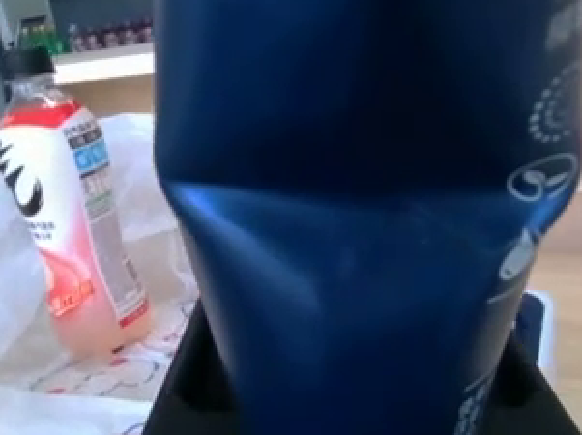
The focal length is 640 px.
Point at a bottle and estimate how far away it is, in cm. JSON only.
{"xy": [51, 140], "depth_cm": 39.9}
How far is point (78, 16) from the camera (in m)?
2.38
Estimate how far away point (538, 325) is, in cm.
29.0
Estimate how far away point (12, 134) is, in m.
0.40
